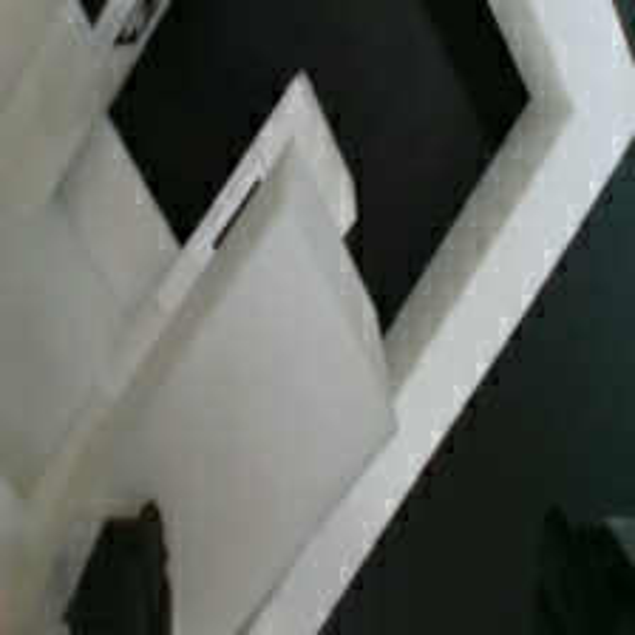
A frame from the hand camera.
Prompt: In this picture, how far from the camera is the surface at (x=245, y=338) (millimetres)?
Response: About 102 mm.

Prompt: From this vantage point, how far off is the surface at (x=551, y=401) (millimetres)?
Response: The depth is 207 mm.

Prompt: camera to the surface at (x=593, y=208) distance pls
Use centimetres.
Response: That's 19 cm.

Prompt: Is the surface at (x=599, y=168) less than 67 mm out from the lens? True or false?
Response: False

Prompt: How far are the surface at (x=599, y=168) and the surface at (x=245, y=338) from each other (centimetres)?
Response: Roughly 13 cm.

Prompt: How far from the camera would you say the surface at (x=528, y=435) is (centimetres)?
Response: About 21 cm from the camera.

